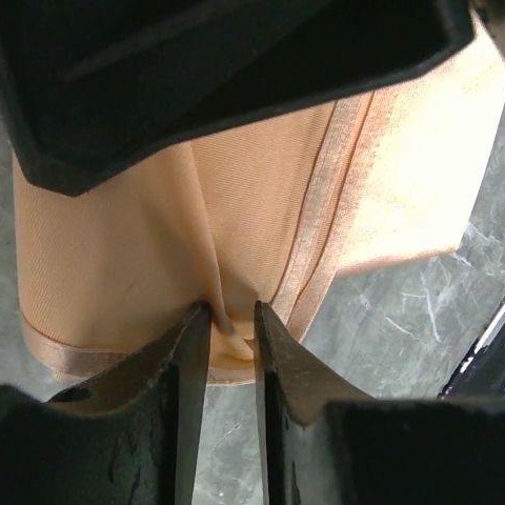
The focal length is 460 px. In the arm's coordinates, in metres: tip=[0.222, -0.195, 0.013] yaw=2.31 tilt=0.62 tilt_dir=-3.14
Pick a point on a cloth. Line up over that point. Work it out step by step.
Cloth: pixel (322, 194)
Where the gripper would land: (225, 303)
Gap right in the picture ≈ 0.035 m
Gap up in the picture ≈ 0.034 m
Picture right, in the arm's axes = (cos(yaw), sin(yaw)) = (cos(2.31), sin(2.31)) = (-0.674, 0.739)
Picture up, in the arm's axes = (-sin(yaw), cos(yaw)) = (-0.739, -0.674)
Move = gap right * picture right + gap up * picture up = 0.035 * (-0.674, 0.739) + 0.034 * (-0.739, -0.674) = (-0.049, 0.003) m
Goal = tip + move = (0.222, -0.195) + (-0.049, 0.003) = (0.173, -0.192) m
Length of the move = sqrt((-0.049)^2 + 0.003^2) = 0.049 m
Lined up to begin with (within 0.02 m)? 0.049 >= 0.02, so no
